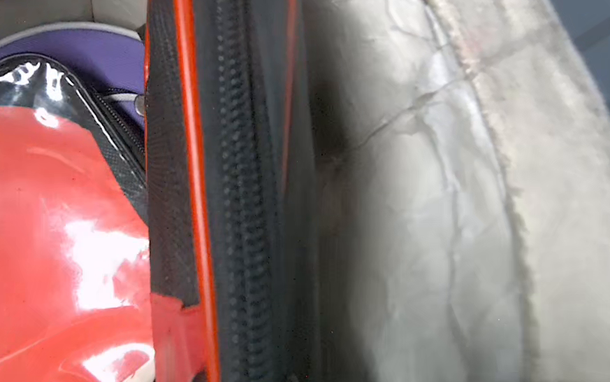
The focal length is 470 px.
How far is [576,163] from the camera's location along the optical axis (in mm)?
103

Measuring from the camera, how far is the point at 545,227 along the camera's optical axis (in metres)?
0.107

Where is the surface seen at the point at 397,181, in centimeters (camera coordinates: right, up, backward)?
(2.5, 0.3, -13.7)

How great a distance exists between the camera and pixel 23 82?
0.659 feet

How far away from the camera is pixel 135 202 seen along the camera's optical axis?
20.6 centimetres

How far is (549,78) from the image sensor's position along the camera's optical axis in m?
0.106

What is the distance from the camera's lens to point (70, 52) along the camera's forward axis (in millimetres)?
212

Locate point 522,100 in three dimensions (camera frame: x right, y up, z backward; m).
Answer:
(0.048, 0.019, -0.109)

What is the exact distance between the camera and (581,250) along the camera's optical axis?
103mm

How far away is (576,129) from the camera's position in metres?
0.104

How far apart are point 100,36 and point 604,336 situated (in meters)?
0.216

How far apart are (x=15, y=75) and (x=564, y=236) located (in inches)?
8.55

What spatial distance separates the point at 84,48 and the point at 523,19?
0.627 feet

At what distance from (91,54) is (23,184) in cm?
6.5

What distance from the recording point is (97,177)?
205mm

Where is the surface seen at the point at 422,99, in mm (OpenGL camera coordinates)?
(29, 22, -121)

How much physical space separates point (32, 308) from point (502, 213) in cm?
19.0
